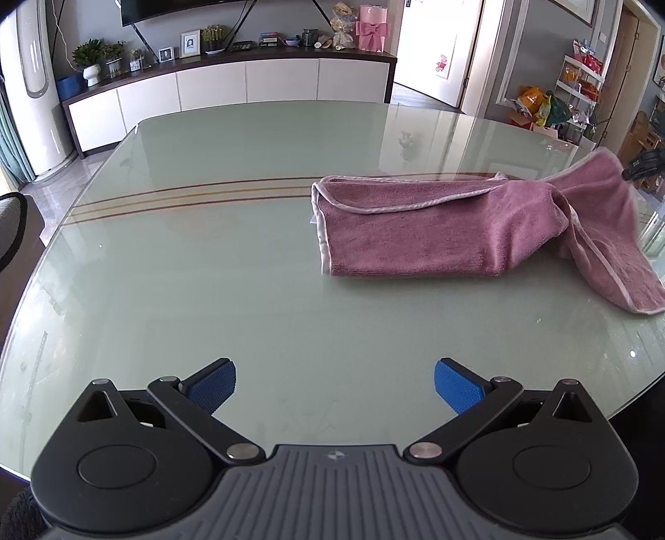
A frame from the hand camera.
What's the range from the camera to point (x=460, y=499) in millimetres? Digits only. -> 45
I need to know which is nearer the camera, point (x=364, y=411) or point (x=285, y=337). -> point (x=364, y=411)
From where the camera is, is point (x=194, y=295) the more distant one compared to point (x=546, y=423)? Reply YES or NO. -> YES
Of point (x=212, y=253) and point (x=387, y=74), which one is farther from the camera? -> point (x=387, y=74)
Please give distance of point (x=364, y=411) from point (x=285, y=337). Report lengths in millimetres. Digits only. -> 76
